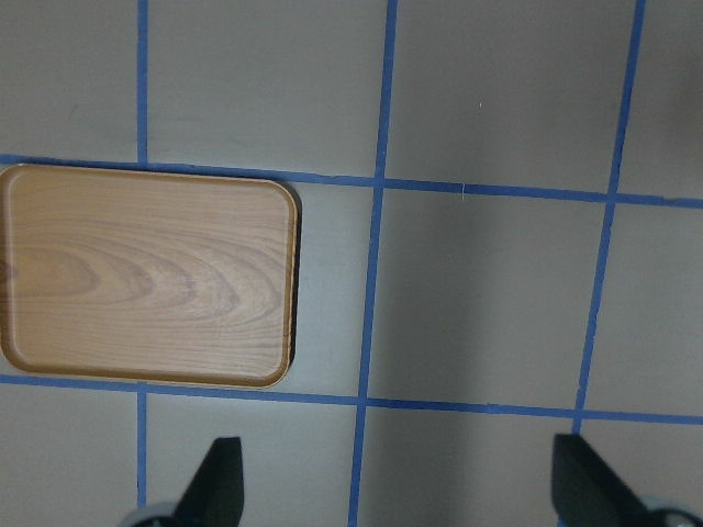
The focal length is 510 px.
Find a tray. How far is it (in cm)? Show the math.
Position in the image: (143, 275)
Edges: (138, 378), (151, 173)
Span in pixels = √((151 − 138)² + (378 − 173)²) = 205 px
Real span ≈ 22.1 cm
Distance from the camera = focal length × real span ÷ span in pixels = 510 × 22.1 ÷ 205 = 55.0 cm
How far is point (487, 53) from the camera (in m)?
0.503
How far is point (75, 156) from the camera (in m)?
0.516
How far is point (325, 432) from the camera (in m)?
0.566
